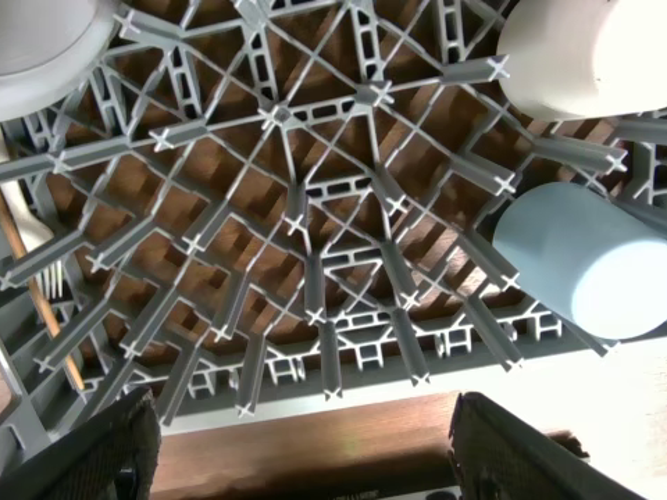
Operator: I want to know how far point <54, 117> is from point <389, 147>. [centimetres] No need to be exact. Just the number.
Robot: 22
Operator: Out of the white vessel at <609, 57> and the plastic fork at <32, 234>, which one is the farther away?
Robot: plastic fork
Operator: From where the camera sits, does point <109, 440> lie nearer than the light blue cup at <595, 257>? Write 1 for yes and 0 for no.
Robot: 1
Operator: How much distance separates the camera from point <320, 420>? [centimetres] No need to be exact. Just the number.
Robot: 39
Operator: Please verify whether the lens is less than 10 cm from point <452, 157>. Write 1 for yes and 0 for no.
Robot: 0
